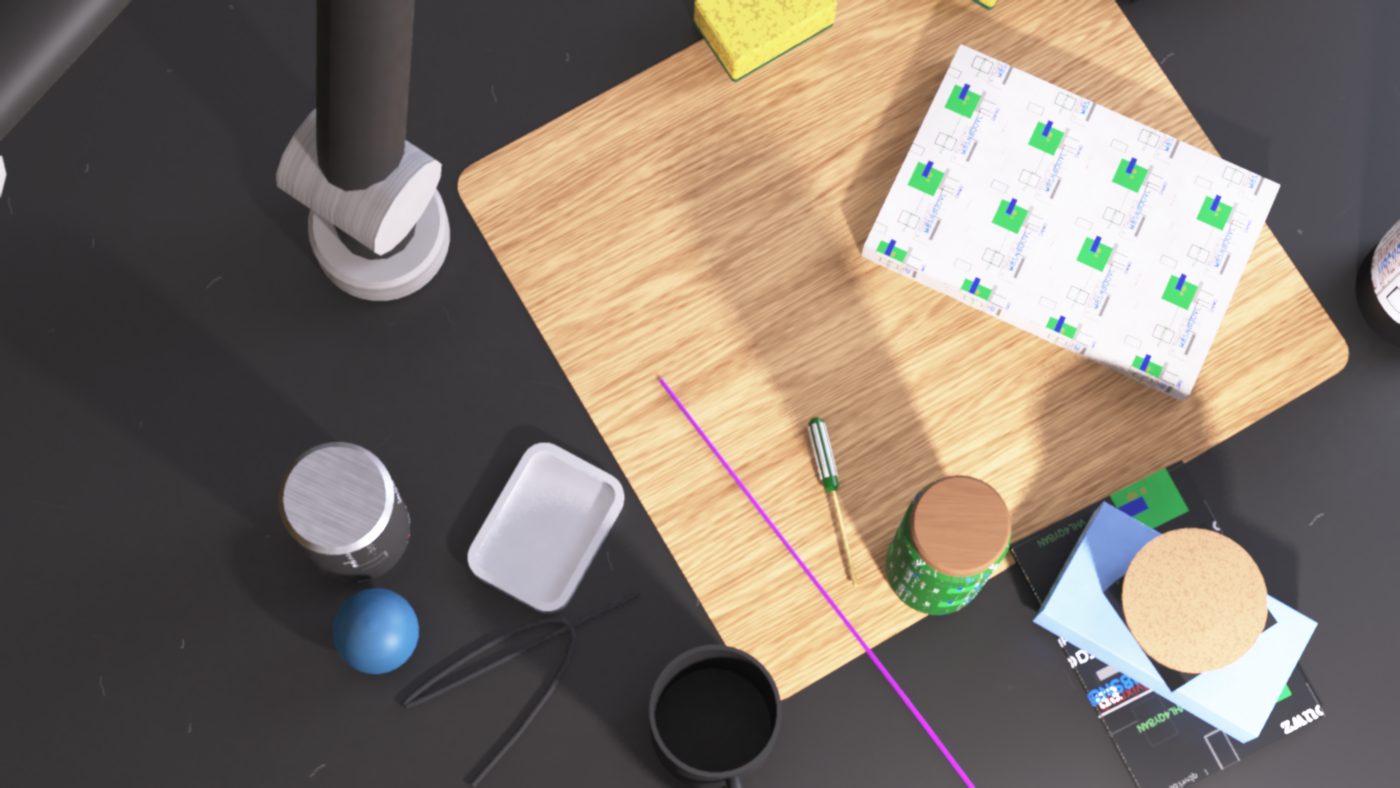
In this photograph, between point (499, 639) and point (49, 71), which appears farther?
point (499, 639)

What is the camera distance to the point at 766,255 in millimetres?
1671

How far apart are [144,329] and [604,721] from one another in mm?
425

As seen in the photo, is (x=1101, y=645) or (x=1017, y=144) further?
(x=1017, y=144)

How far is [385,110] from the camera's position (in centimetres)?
143.1

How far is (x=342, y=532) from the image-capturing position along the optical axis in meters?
1.506

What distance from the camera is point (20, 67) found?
3.573ft

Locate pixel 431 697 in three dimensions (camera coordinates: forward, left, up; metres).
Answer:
(1.587, 0.181, -0.204)

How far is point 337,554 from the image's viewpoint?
1507mm

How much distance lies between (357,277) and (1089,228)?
0.512 metres

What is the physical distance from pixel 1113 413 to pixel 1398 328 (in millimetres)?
204

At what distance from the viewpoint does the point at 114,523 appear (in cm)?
161.7

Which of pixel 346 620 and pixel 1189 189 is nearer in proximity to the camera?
pixel 346 620

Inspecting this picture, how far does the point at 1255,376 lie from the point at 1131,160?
0.175m

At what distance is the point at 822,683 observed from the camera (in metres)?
1.597

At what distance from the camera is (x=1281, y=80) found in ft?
5.612

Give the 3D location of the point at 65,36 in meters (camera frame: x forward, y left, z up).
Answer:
(1.093, 0.294, 0.166)
